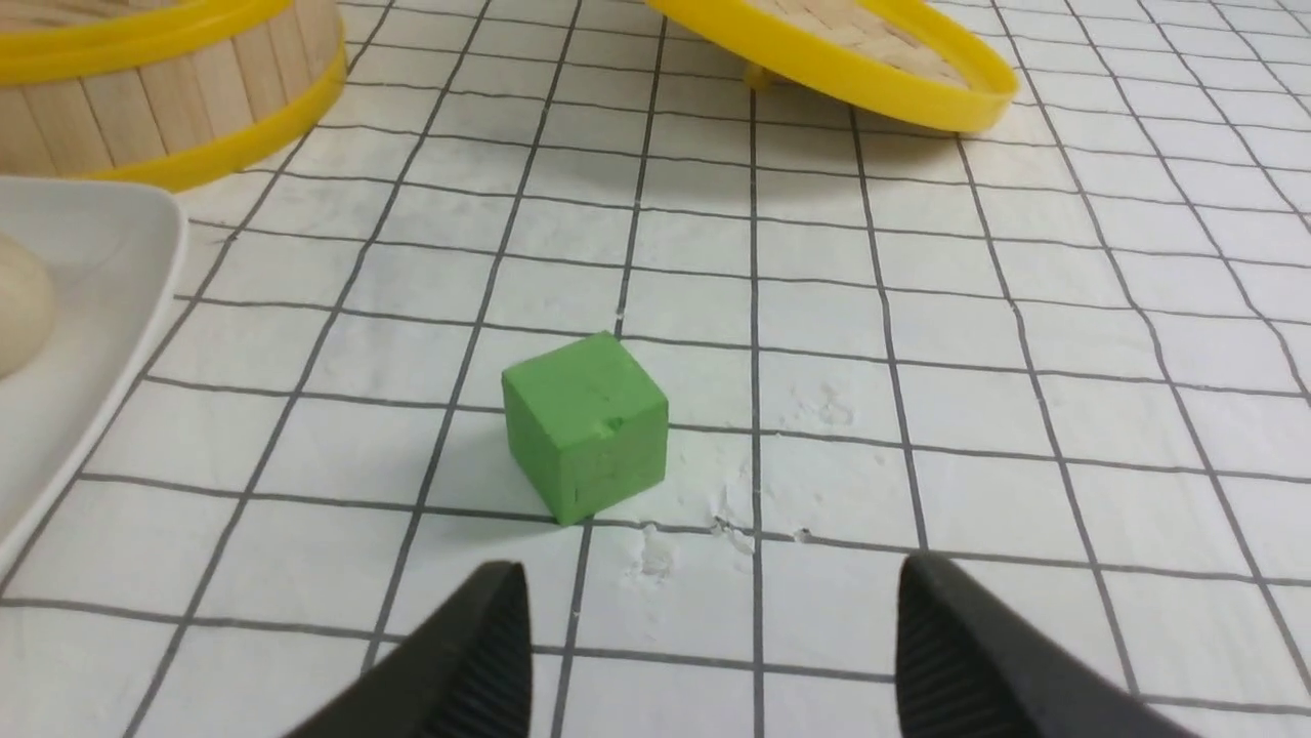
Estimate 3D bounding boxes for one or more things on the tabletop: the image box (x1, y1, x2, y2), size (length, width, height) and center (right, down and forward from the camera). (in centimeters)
1. green cube: [502, 333, 669, 525]; [3.5, 3.3, 3.6]; [-2.0, 2.0, 26.0] cm

